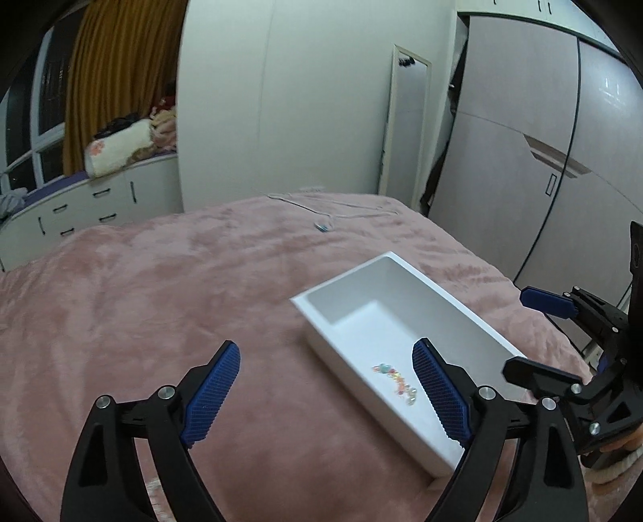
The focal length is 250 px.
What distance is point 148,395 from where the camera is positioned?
225 millimetres

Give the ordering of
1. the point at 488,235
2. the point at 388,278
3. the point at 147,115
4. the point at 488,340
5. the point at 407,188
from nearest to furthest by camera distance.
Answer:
the point at 488,340 < the point at 388,278 < the point at 147,115 < the point at 488,235 < the point at 407,188

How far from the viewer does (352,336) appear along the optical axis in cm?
37.4

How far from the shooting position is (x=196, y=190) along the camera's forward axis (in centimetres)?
100.3

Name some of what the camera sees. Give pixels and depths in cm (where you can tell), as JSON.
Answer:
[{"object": "blue pendant", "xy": [324, 227], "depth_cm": 57.6}, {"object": "white tray", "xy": [322, 317]}, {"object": "colourful bead bracelet", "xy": [392, 372]}]

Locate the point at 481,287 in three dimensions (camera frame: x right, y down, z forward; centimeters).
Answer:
(34.5, 2.4, 46.2)

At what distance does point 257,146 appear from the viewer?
3.412ft

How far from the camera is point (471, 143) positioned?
1.32 m

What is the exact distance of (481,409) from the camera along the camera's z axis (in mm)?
61

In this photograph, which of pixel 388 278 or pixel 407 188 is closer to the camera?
pixel 388 278

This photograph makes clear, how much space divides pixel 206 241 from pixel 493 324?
0.62 meters

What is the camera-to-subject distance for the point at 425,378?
0.09 meters

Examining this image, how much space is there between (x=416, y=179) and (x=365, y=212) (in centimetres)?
128.4

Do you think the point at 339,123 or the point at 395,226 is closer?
the point at 395,226

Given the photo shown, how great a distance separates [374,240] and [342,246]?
100 millimetres

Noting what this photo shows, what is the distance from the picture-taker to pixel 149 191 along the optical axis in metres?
1.10

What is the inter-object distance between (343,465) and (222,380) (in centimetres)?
22.1

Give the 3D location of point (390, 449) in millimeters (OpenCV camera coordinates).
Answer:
(82, 211, 240)
